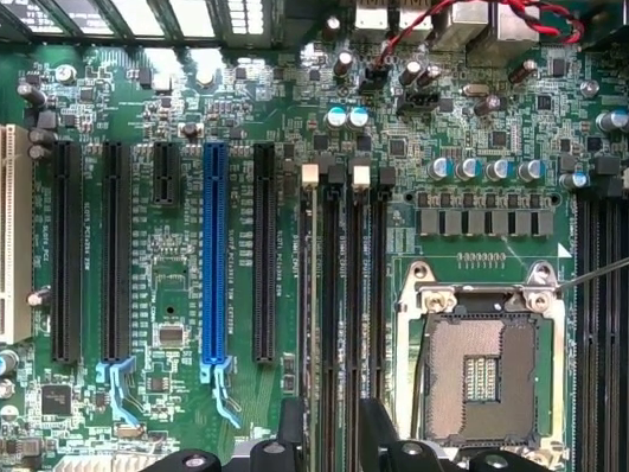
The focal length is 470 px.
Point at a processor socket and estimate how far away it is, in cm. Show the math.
Position in the image: (481, 369)
Edge pixels: (396, 365), (564, 365)
Span in pixels = 564 - 396 = 168 px
Actual span: about 7.7 cm
Distance = focal length * actual span / span in pixels = 470 * 7.7 / 168 = 21.5 cm
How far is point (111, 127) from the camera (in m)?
0.197
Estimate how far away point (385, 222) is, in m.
0.201
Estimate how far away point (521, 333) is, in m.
0.205
